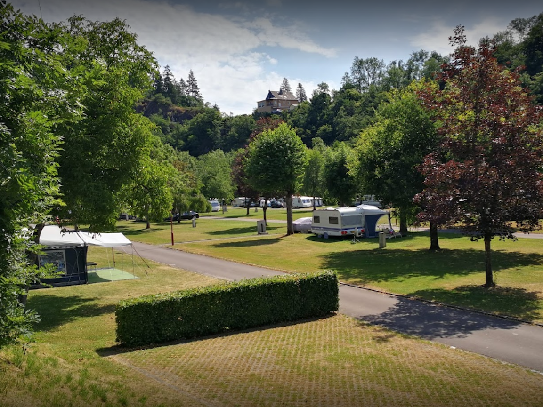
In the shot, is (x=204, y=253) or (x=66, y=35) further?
(x=204, y=253)

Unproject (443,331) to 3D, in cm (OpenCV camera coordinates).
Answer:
(474, 352, 1248)

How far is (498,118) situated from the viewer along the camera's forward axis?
52.8ft

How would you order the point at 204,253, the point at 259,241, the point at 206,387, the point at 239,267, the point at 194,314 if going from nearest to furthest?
1. the point at 206,387
2. the point at 194,314
3. the point at 239,267
4. the point at 204,253
5. the point at 259,241

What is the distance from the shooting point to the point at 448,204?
16.4 meters

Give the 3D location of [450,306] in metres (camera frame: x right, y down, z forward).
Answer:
(5.93, 3.41, 15.00)

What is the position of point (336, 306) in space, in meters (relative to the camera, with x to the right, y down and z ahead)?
(2.09, 3.29, 14.56)

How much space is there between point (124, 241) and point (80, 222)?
689cm

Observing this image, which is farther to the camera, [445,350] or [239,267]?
[239,267]

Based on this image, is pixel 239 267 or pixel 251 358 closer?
pixel 251 358

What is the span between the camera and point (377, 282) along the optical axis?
62.4 feet

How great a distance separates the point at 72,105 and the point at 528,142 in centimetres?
1449

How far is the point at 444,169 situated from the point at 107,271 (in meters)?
18.2

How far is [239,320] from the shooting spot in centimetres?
1298

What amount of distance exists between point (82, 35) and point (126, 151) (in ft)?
15.2

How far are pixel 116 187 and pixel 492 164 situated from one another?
43.2 feet

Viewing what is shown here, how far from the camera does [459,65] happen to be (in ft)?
55.8

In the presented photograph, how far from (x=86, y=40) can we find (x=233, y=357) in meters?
11.1

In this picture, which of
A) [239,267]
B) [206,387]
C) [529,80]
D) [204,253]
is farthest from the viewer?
[529,80]

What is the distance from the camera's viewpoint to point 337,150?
136ft

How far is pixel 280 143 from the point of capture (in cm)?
3790

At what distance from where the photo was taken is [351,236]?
3437 cm

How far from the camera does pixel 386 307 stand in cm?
1532
